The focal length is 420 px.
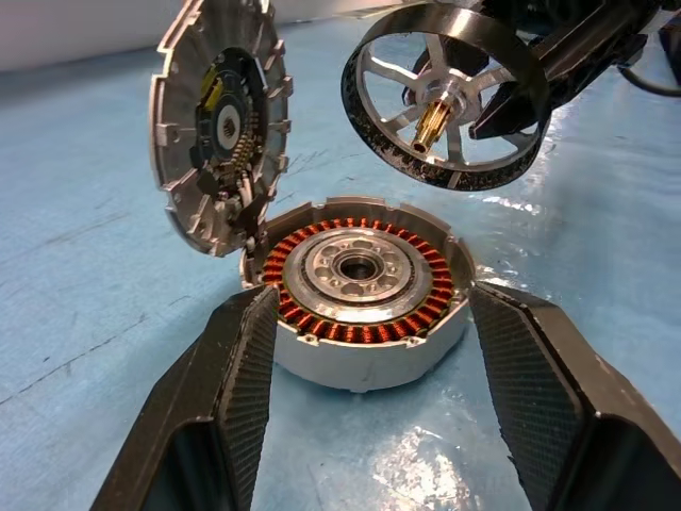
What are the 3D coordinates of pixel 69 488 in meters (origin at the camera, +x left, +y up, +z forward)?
(0.080, -0.068, 0.124)

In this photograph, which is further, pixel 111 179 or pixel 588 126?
pixel 588 126

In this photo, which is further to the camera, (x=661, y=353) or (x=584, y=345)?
(x=661, y=353)

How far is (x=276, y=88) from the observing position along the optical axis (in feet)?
0.552

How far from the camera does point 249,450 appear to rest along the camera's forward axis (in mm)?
75

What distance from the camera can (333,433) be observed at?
0.460 ft

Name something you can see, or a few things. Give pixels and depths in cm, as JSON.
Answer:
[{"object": "motor housing", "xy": [367, 357], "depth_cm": 13.3}, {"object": "lid", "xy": [218, 121], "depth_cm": 14.0}, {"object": "spoked rotor", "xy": [447, 89], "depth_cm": 15.2}]

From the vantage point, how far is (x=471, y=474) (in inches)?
5.10

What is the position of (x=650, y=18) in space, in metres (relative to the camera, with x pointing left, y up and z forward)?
(-0.111, 0.086, 0.148)

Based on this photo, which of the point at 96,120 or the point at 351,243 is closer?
the point at 351,243

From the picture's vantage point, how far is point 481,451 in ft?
0.443

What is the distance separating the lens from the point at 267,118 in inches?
6.69

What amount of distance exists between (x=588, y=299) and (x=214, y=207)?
0.569 feet

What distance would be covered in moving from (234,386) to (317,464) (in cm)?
7.8

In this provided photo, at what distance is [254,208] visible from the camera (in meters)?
0.169

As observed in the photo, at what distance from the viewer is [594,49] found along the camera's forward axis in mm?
146

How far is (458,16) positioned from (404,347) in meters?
0.104
